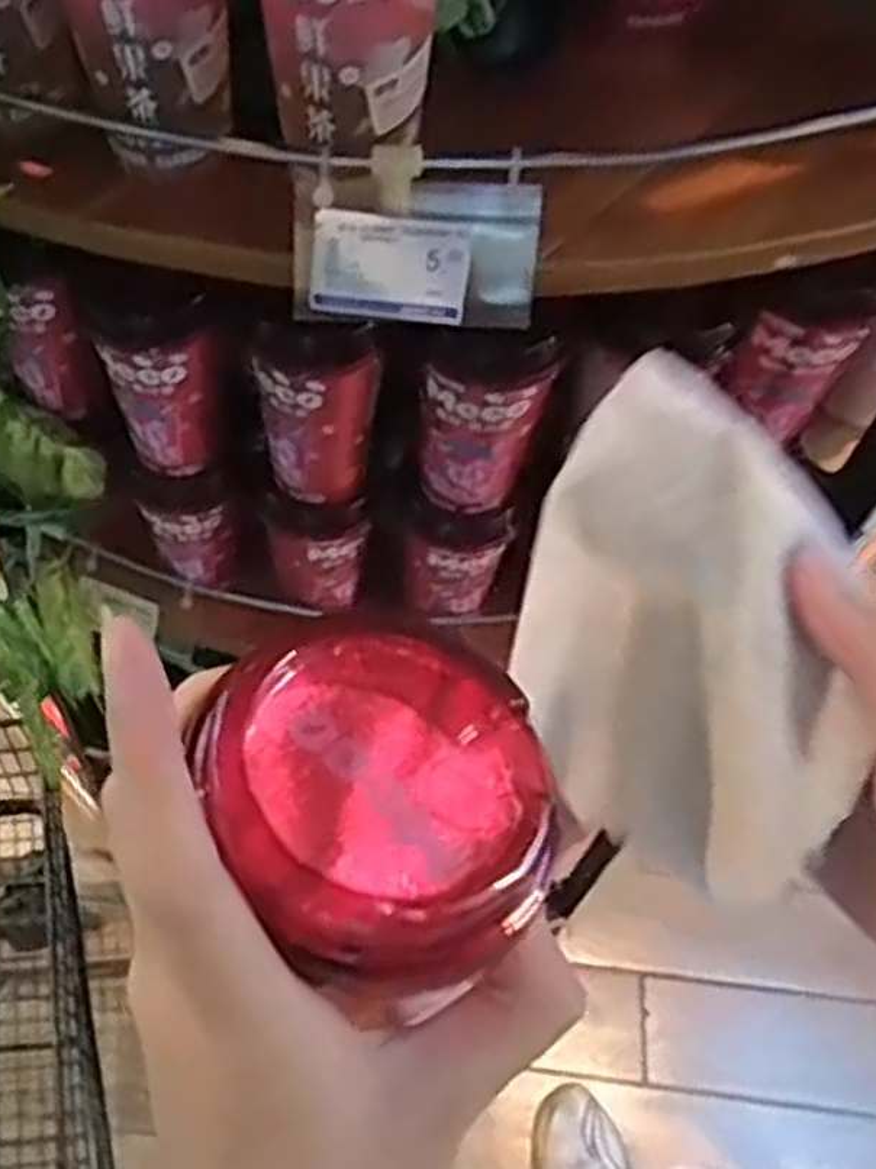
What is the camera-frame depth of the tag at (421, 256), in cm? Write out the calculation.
Edges: (298, 256), (538, 264)
True span parallel to the image plane ≈ 10.1 cm
Span in the image = √((538 - 298)² + (264 - 256)²) = 240 px
Focal length ≈ 1110 px
Distance = focal length · true span / span in the image = 1110 · 10.1 / 240 = 46.7 cm
